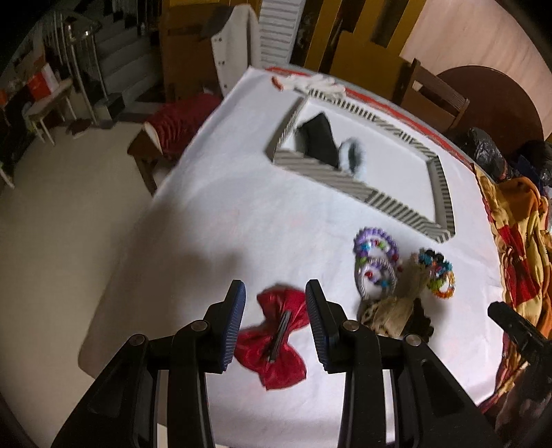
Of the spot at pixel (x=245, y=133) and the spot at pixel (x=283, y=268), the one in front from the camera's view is the spot at pixel (x=283, y=268).
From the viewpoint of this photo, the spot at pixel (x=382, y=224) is 28.7 centimeters away.
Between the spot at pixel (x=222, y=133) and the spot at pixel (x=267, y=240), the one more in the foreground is the spot at pixel (x=267, y=240).
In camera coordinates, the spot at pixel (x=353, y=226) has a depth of 27.5 centimeters.
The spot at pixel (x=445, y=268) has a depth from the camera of 25.2 centimeters.
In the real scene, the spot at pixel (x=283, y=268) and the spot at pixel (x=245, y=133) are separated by 22.6 centimeters, point to point.
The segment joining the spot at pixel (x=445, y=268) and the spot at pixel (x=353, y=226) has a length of 17.6 centimeters.
